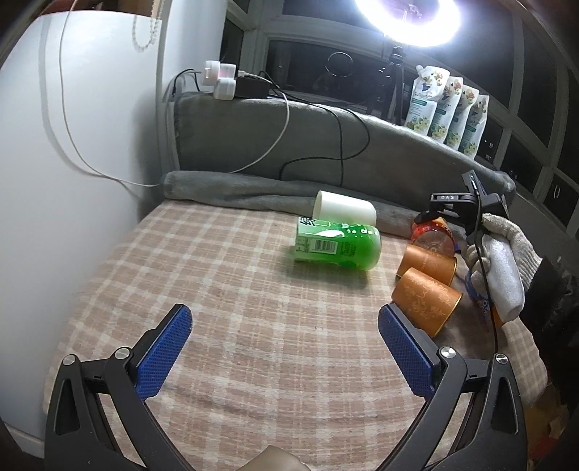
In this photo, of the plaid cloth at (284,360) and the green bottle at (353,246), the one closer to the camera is the plaid cloth.
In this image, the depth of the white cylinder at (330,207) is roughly 33.0 cm.
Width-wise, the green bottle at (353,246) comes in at 5.6 cm.
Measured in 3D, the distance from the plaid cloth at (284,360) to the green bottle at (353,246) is 16.7 cm.
